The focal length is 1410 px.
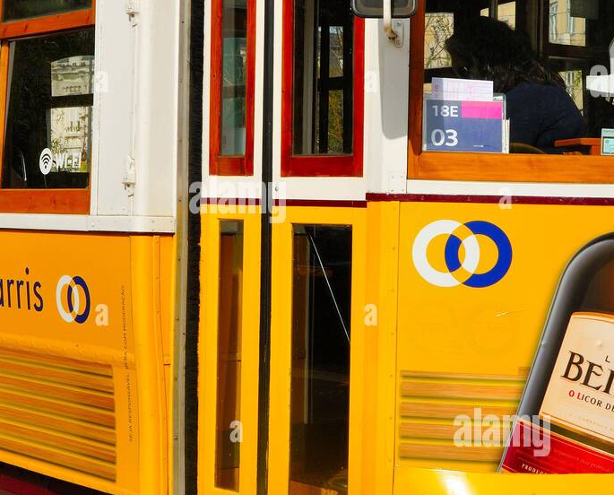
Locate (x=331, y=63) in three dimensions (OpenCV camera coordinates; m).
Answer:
(0.08, -0.62, 4.73)

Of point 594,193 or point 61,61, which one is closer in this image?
point 594,193

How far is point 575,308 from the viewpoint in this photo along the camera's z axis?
14.3ft

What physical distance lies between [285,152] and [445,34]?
0.71m

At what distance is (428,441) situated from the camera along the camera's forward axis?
14.2ft

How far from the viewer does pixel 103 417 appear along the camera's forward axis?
5.21m

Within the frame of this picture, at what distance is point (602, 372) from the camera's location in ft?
14.3

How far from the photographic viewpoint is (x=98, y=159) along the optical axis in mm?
5209

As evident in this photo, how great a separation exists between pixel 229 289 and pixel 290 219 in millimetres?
397

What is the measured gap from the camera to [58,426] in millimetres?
5446

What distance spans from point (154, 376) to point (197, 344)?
193mm

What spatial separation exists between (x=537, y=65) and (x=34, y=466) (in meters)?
2.59

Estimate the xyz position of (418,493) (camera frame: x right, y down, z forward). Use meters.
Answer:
(0.34, 0.75, 4.32)

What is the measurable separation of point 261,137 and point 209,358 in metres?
0.82

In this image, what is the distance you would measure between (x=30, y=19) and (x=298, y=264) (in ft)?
5.43

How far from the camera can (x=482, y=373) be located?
14.2ft

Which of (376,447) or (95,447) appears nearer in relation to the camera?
(376,447)

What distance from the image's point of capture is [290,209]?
4.76m

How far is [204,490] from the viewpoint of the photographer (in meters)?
5.02

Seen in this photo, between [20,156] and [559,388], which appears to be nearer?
[559,388]

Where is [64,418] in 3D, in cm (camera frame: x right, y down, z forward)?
(-94, 66, 541)
